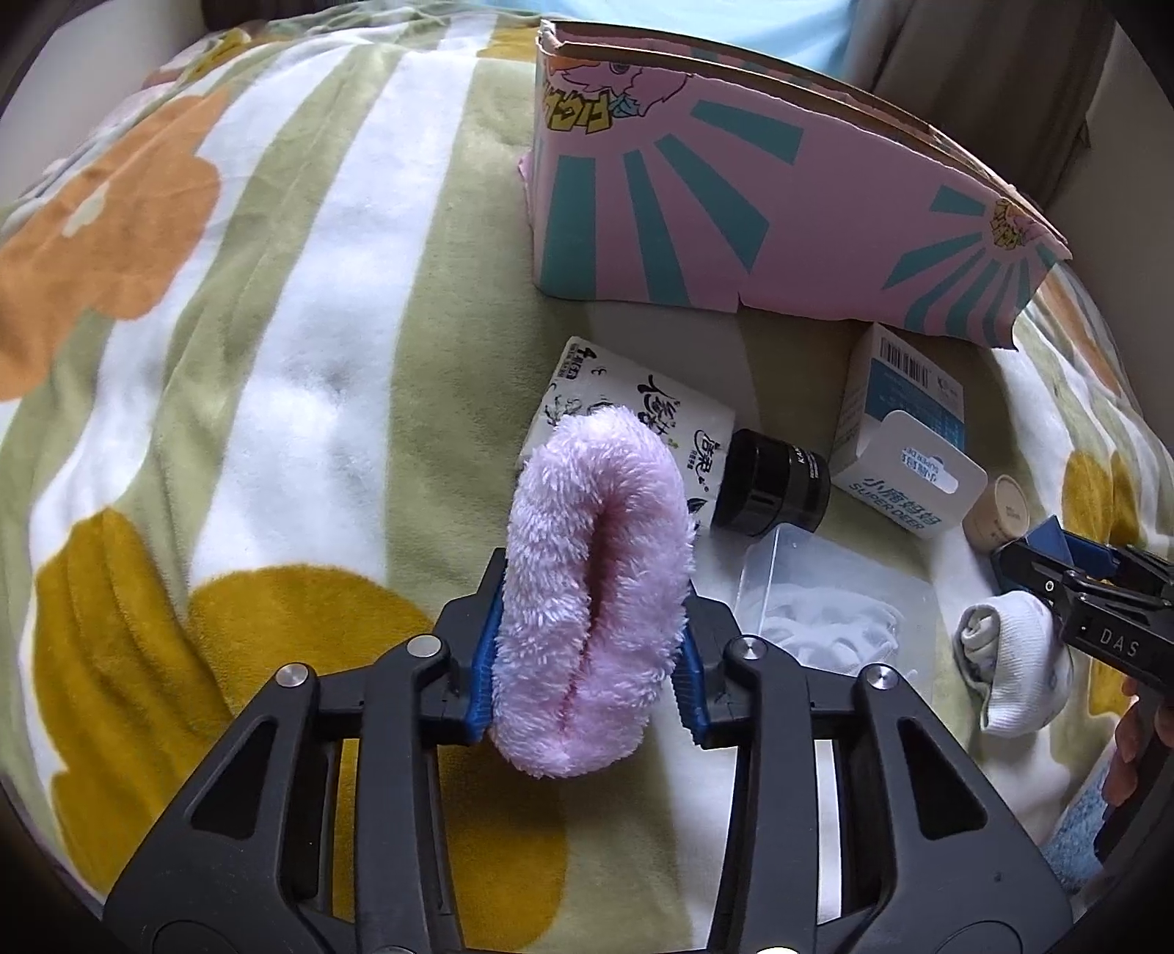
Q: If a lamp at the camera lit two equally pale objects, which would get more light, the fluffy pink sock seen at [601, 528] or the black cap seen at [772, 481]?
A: The fluffy pink sock.
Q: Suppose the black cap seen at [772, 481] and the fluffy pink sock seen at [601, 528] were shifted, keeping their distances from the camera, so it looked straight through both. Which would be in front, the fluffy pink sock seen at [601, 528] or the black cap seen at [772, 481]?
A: The fluffy pink sock.
